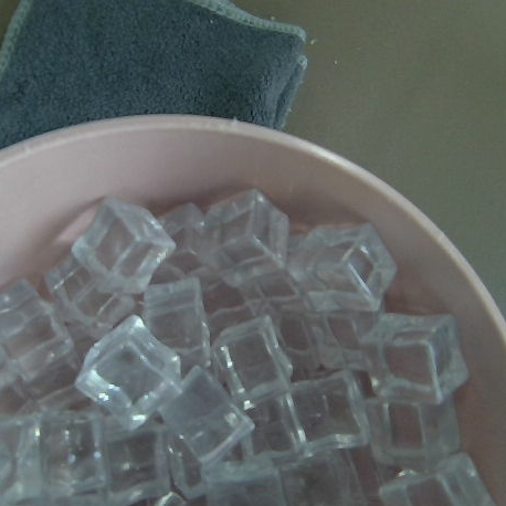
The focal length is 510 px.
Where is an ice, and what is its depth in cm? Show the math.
Location: (129, 370)
Edge pixels: (98, 342), (161, 404)
Apparent size = √((161 - 98)² + (404 - 342)²) = 88 px
True size ≈ 2.9 cm
Depth = focal length · true size / apparent size = 510 · 2.9 / 88 = 16.8 cm
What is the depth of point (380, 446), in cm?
16.4
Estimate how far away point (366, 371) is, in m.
0.162
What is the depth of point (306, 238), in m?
0.163
